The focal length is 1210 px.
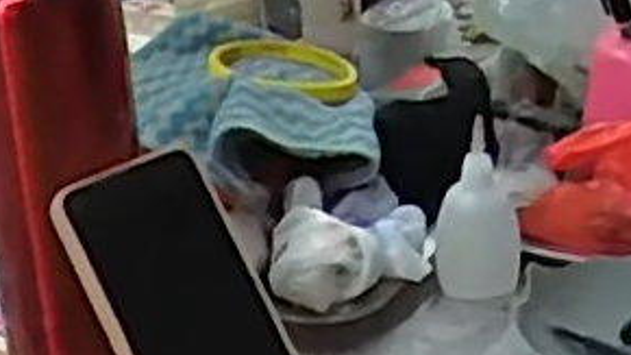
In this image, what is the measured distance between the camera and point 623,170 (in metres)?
0.651

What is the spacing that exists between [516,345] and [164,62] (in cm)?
30.0

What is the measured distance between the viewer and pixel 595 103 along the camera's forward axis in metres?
0.723

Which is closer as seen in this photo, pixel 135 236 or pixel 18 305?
pixel 135 236

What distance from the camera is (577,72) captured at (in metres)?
0.774

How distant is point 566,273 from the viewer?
2.114ft

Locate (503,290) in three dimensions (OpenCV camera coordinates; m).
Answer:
(0.102, 0.061, 0.671)

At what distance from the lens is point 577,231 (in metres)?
0.668

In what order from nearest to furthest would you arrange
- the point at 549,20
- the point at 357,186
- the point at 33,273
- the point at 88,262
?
the point at 88,262 < the point at 33,273 < the point at 357,186 < the point at 549,20

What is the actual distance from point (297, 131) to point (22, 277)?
16.8 centimetres

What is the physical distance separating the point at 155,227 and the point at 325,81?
0.230 m

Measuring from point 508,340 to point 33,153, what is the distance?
0.256 metres

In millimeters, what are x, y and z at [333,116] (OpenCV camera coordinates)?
(10, -34, 685)

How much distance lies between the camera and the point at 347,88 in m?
0.733

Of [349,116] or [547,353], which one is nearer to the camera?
[547,353]

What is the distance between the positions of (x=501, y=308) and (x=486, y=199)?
0.192ft

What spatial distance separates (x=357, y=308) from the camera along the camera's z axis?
2.076 ft

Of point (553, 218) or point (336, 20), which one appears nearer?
point (553, 218)

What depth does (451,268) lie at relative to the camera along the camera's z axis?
662 mm

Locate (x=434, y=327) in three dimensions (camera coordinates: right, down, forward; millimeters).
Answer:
(62, 79, 646)

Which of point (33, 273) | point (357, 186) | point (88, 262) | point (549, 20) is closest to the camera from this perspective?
point (88, 262)

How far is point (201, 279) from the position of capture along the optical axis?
541 millimetres

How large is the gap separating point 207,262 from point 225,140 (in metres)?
0.106
